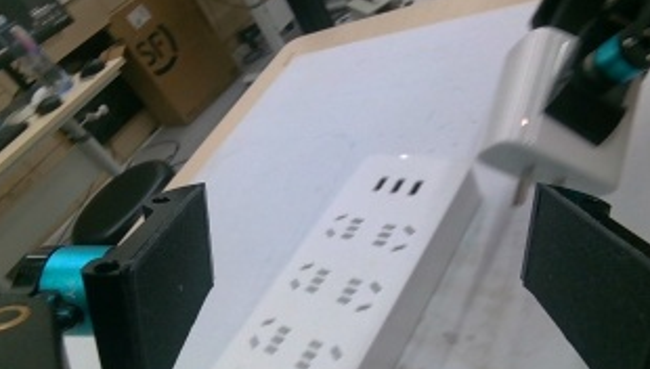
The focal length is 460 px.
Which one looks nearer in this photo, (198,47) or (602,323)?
(602,323)

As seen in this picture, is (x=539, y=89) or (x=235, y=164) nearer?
(x=539, y=89)

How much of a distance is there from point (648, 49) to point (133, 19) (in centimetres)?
260.2

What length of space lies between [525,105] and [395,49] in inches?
15.33

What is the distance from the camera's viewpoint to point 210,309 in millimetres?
344

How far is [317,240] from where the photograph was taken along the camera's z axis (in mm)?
299

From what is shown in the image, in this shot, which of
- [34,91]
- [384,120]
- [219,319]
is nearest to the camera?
[219,319]

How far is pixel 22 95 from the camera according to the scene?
1673mm

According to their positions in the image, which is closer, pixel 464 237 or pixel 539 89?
pixel 539 89

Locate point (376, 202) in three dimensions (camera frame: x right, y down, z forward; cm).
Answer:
(3.4, 1.2, 30.1)

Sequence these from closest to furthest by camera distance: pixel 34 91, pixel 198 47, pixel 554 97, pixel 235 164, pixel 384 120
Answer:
1. pixel 554 97
2. pixel 384 120
3. pixel 235 164
4. pixel 34 91
5. pixel 198 47

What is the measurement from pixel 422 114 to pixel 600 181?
256mm

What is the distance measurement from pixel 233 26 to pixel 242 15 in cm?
10.5

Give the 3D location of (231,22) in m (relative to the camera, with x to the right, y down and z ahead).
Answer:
(-0.582, -1.011, 2.892)

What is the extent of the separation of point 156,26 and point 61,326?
2.68 meters

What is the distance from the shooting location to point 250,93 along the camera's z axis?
0.64m

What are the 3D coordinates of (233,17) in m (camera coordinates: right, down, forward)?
(-0.572, -1.043, 2.910)

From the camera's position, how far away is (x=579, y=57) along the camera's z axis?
155mm

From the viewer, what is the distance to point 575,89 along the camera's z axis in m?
0.15

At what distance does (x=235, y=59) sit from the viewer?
9.401 feet

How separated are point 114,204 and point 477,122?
1053 mm

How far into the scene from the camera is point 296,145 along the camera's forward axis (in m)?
0.47

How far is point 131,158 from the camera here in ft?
8.66
